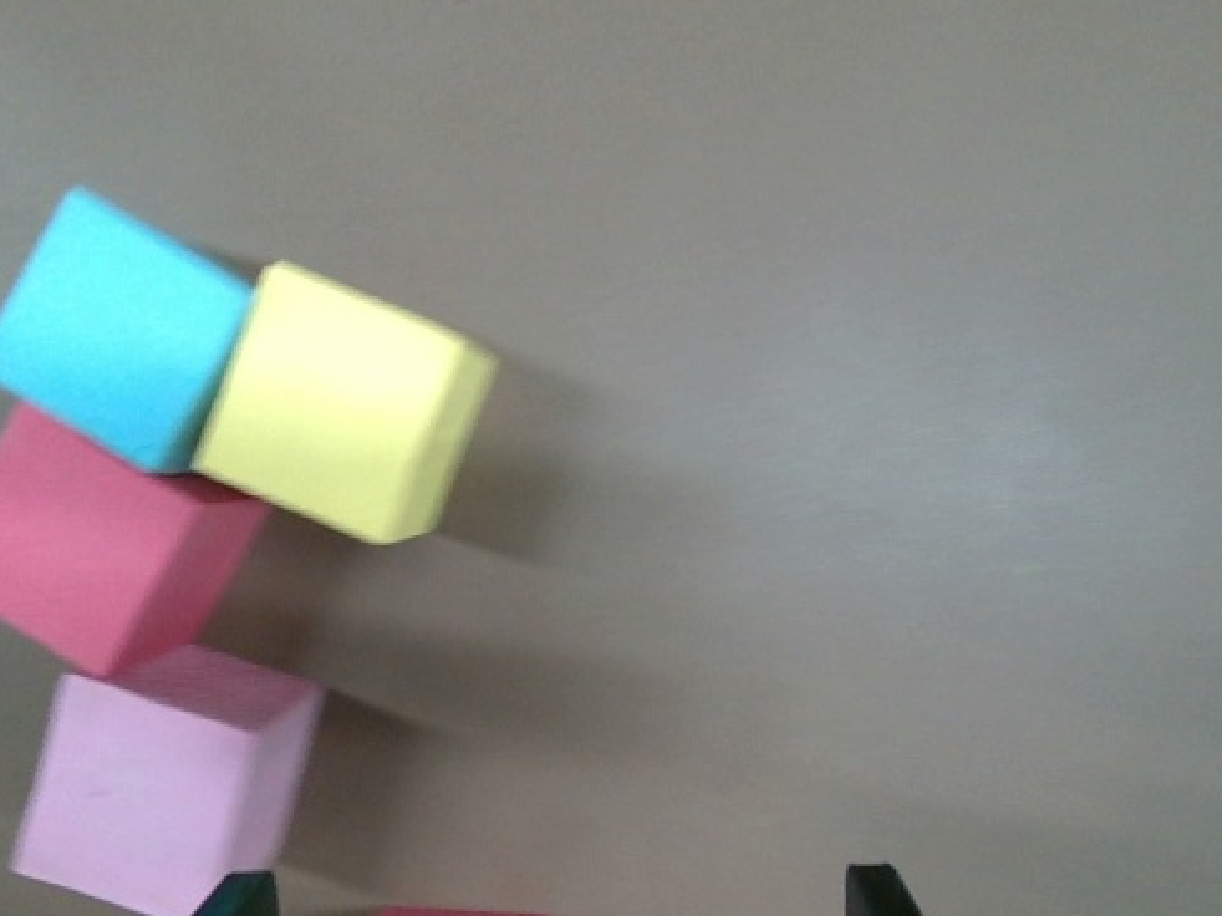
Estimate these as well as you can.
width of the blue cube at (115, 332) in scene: 6 cm
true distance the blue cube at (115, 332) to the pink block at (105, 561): 6 cm
